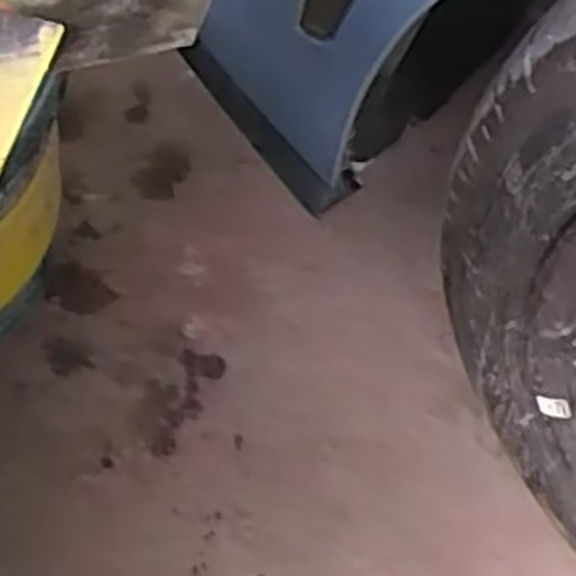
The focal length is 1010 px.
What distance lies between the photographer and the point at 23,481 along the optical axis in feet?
2.608

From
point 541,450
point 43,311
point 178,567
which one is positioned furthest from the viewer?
point 43,311

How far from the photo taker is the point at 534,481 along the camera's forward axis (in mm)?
734

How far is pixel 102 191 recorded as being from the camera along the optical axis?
916 mm

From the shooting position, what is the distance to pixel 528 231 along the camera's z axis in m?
0.552

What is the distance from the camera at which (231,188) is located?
0.923 m

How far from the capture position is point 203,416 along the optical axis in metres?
0.829

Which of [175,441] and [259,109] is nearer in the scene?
[259,109]

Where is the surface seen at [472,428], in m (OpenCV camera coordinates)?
(0.152, 0.116, 0.851)

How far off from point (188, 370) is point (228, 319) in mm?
58

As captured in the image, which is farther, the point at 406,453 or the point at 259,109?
the point at 406,453

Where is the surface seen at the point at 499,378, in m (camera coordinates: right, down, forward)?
(0.139, 0.059, 0.673)

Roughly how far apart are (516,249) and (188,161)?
43.4 centimetres

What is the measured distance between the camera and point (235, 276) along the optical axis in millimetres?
884

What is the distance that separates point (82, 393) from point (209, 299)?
13.4cm

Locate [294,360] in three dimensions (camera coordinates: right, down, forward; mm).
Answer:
(5, 60, 857)

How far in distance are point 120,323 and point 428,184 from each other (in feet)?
1.031

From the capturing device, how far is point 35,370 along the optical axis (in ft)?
2.751

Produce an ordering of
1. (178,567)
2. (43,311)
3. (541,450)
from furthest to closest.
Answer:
(43,311) > (178,567) > (541,450)

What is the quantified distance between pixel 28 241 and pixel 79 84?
0.283m

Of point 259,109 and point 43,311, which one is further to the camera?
point 43,311

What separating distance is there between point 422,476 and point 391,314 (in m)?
0.141

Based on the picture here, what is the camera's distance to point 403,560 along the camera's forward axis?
2.622 feet
